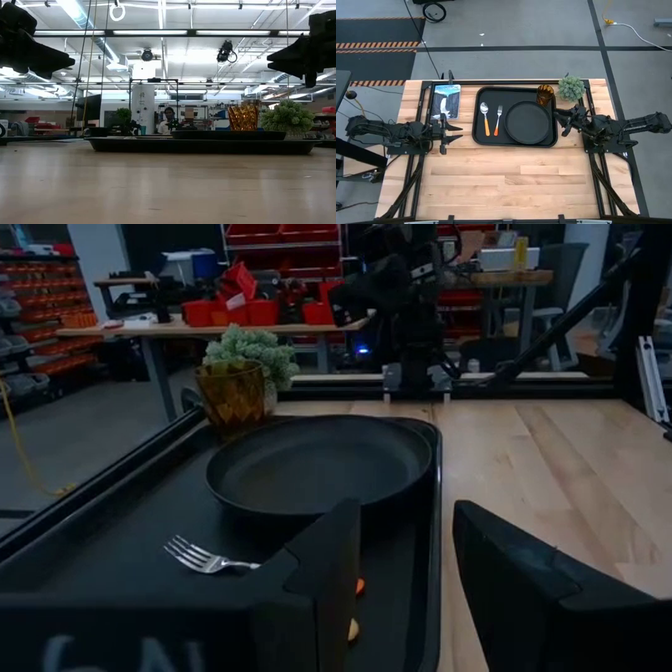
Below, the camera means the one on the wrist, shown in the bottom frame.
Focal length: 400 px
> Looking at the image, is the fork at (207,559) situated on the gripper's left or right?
left
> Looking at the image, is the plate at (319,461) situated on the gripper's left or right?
left
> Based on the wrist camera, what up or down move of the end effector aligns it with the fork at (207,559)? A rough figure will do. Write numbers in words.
fifteen centimetres down
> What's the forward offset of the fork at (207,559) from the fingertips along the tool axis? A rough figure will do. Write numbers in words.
twenty centimetres
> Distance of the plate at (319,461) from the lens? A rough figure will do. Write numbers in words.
fifty-one centimetres
